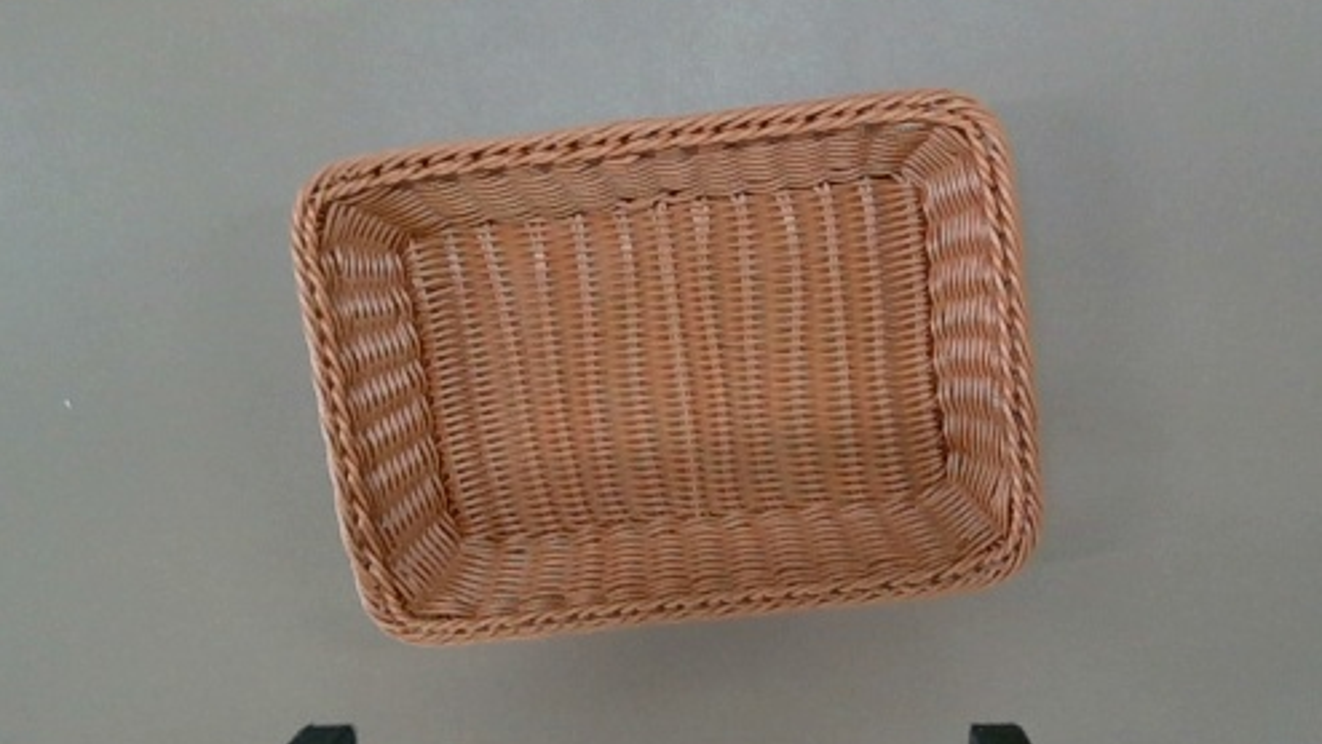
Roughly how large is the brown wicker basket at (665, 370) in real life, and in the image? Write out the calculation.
Real size ≈ 34.0 cm
Edges: (322, 409), (1025, 331)
Apparent size = √((1025 - 322)² + (409 - 331)²) = 707 px
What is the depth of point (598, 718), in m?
0.586
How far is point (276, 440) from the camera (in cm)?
56.7
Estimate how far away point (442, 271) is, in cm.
55.0
